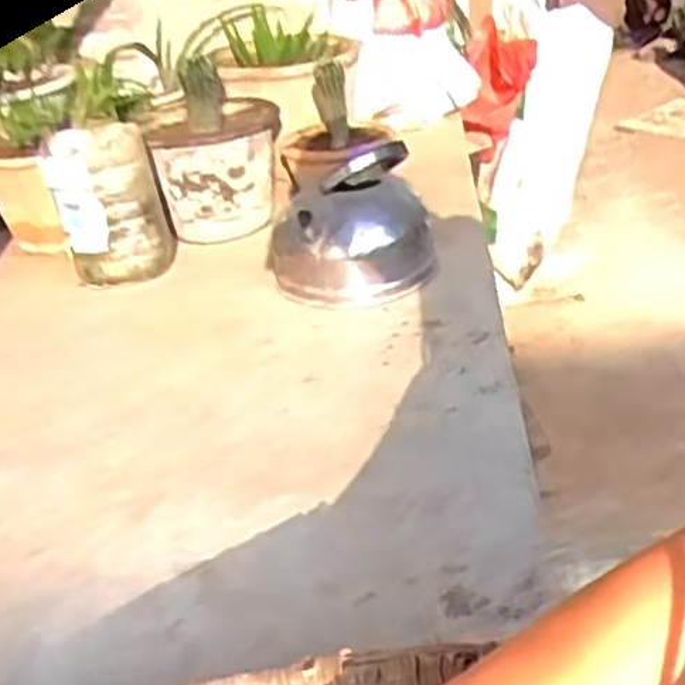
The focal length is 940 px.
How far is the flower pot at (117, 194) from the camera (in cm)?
132.2
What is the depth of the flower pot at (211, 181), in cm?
145.1
